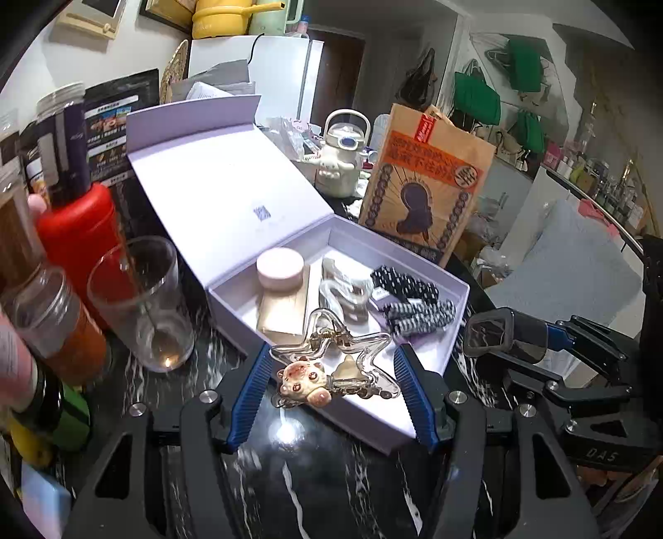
(1) If this photo were rotated 90 degrees clockwise, would the lid end up nearer the top or bottom? Return JSON.
Solution: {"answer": "top"}
(2) Should a person facing the camera turn left to look at the lid? Return JSON.
Solution: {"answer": "no"}
